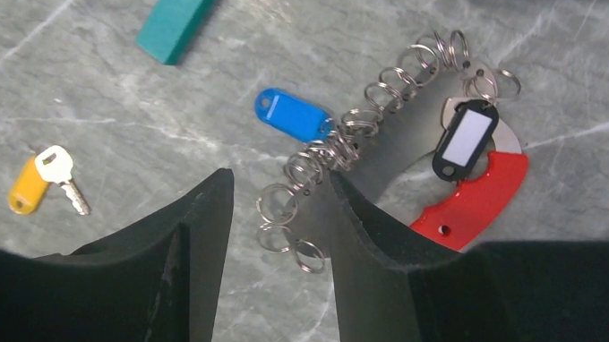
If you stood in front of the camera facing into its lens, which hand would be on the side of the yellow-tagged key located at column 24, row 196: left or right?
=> right
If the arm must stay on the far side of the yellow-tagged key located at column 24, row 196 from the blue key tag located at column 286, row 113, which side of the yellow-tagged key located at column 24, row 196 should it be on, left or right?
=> left
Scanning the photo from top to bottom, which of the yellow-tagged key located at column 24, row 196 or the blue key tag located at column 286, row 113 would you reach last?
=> the yellow-tagged key
